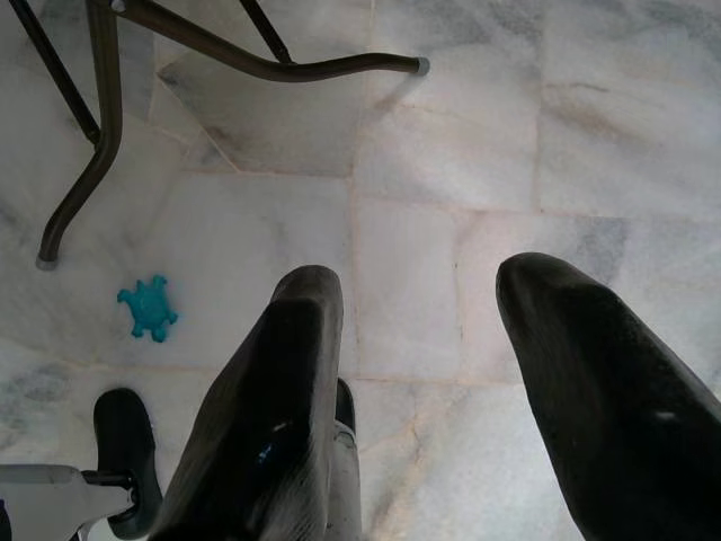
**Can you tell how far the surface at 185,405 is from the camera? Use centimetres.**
It's about 63.2 centimetres away.

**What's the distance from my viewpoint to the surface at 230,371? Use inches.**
That's 2.5 inches.

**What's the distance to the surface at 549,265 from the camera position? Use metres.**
Its depth is about 0.089 metres.

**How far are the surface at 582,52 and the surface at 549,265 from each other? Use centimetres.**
About 78.1 centimetres, straight-line.

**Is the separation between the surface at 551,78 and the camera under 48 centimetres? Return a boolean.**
False

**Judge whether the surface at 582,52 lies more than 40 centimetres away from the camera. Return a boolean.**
True

